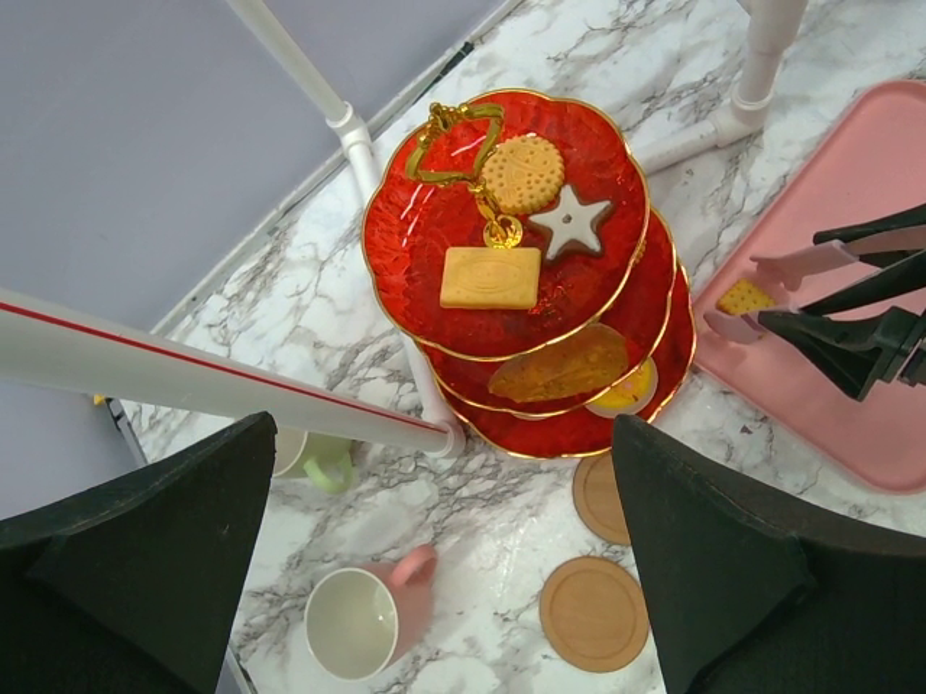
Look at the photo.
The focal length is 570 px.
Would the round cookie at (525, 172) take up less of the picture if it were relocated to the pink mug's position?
yes
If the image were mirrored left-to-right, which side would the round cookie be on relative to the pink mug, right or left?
left
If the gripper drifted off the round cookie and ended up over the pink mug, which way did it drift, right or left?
left
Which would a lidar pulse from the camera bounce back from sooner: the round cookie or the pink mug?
the round cookie
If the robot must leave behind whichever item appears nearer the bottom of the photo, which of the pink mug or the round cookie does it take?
the round cookie
